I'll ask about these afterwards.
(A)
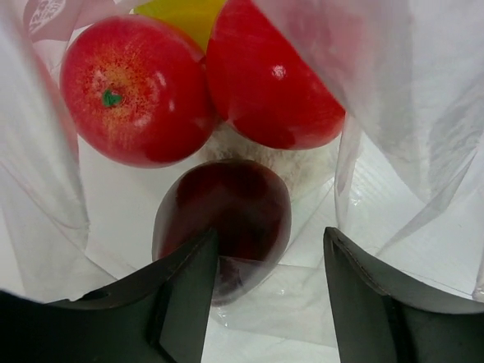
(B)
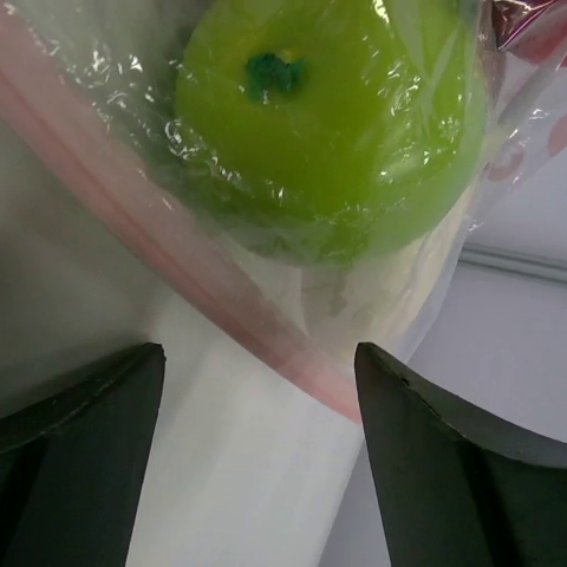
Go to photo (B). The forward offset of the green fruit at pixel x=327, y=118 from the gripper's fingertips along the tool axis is 0.009 metres.
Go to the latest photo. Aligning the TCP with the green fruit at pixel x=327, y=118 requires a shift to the right.
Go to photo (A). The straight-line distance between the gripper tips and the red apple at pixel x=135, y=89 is 0.085 metres.
